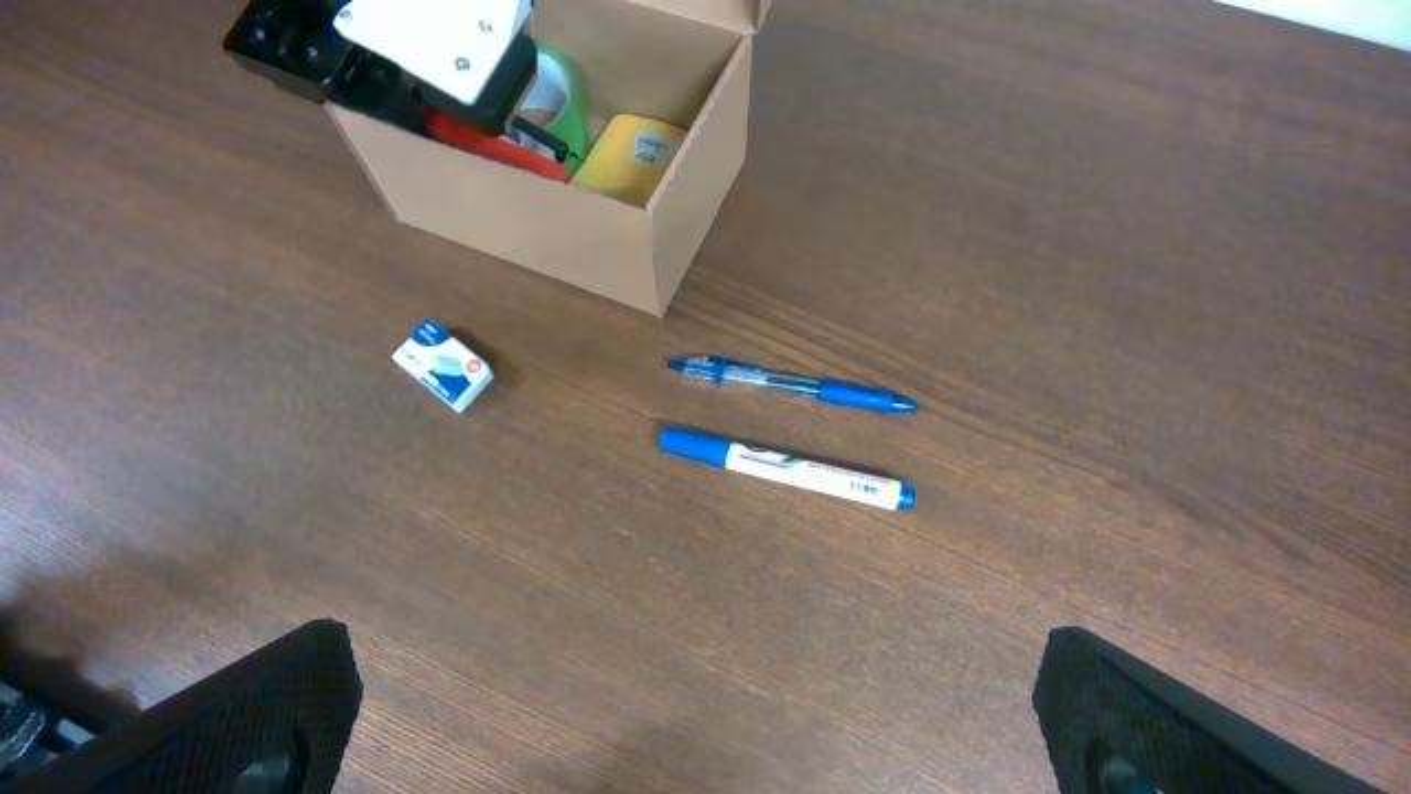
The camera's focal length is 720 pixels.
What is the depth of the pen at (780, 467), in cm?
38.2
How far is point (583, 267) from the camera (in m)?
0.422
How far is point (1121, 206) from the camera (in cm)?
46.8
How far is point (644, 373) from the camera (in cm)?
42.2
